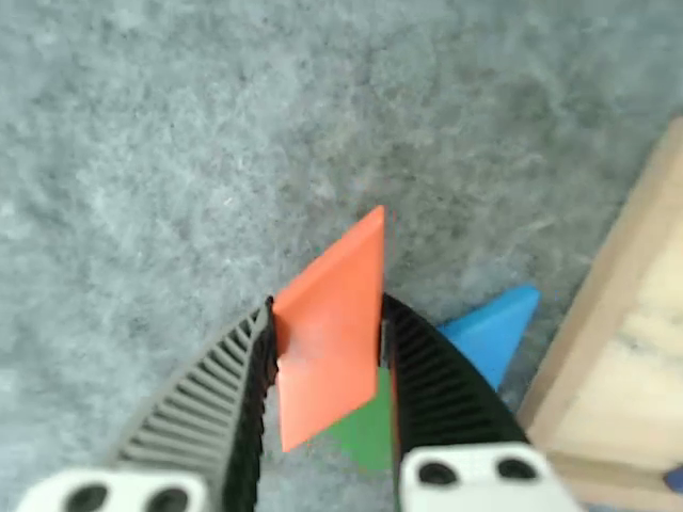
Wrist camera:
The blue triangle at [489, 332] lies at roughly 0.125 meters from the camera.
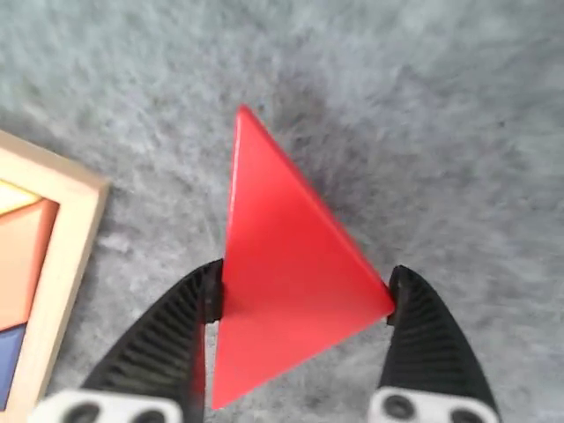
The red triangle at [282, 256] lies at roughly 0.108 meters from the camera.
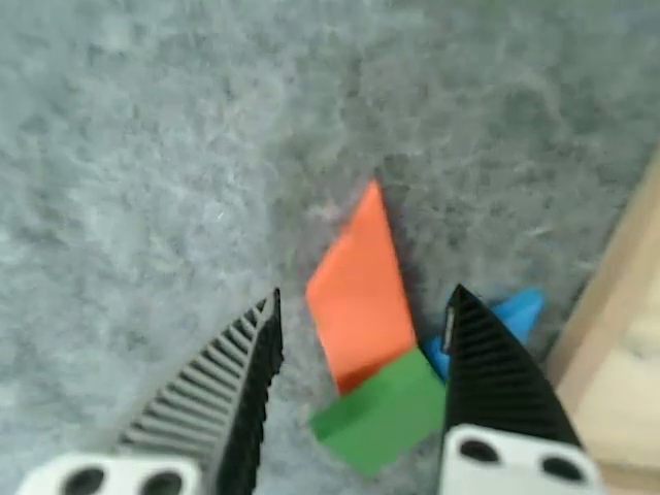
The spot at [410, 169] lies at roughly 0.111 meters from the camera.
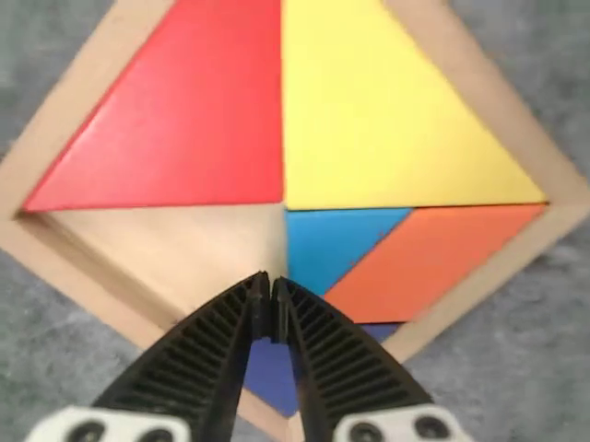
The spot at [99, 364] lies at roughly 0.140 meters from the camera.
